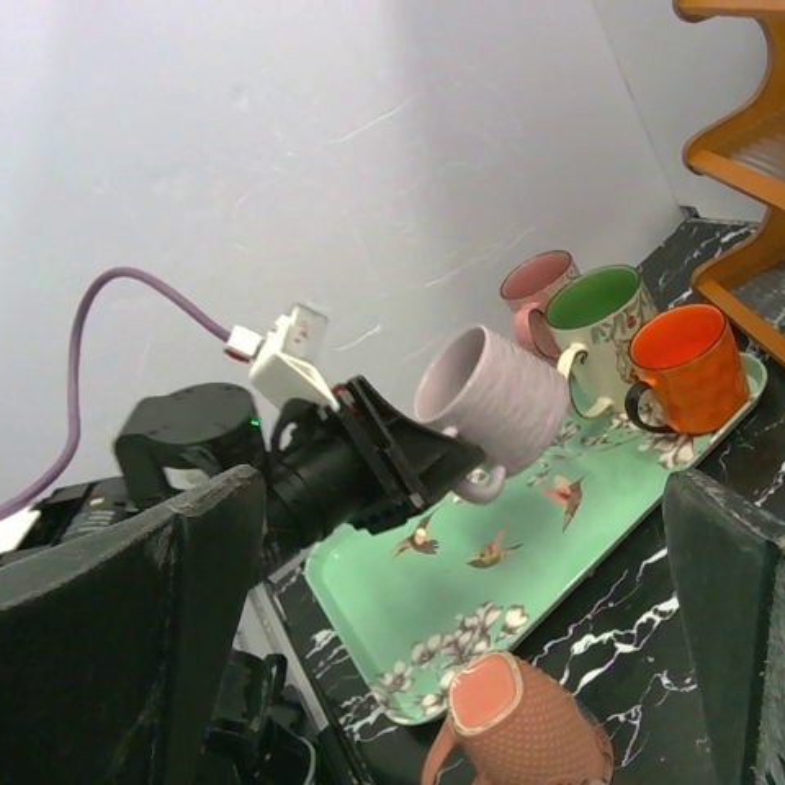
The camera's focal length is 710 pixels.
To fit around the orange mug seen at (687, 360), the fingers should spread 3.6 in.
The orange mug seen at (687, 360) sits 22.8 in from the camera.
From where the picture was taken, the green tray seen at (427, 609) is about 25.1 in away.
